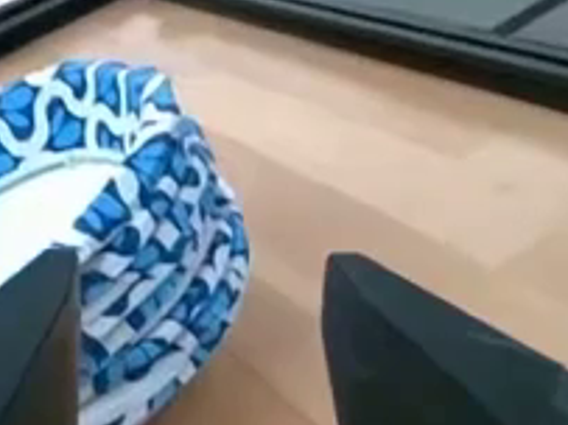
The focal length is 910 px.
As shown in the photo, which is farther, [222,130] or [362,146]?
[222,130]

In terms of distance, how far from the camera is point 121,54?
651 mm

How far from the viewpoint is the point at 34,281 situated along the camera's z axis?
8.9cm

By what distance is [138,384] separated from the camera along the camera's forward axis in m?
0.276

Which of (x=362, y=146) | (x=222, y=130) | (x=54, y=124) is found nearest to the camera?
(x=54, y=124)

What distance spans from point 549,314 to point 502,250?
4.0 centimetres

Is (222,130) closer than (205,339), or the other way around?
(205,339)

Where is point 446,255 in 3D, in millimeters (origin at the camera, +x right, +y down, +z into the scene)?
(60, 16, 366)

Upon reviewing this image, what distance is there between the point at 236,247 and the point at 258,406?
56mm

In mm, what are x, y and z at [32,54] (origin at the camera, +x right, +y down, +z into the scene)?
(-206, -129, 707)

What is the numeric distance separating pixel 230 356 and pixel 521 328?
4.07 inches

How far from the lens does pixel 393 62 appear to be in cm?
52.0

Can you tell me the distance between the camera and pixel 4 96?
38.7cm

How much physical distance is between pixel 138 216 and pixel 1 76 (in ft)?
1.506

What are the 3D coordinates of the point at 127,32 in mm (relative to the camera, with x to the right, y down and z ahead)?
(-124, -142, 691)

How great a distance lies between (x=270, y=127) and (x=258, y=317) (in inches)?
6.30

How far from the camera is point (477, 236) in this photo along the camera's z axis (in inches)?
14.63

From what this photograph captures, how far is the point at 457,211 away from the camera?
0.389 meters

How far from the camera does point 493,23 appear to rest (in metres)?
2.651

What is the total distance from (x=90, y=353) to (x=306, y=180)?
198 mm

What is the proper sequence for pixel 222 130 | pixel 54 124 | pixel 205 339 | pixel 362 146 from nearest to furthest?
pixel 205 339 → pixel 54 124 → pixel 362 146 → pixel 222 130

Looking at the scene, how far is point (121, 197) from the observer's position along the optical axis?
273 mm
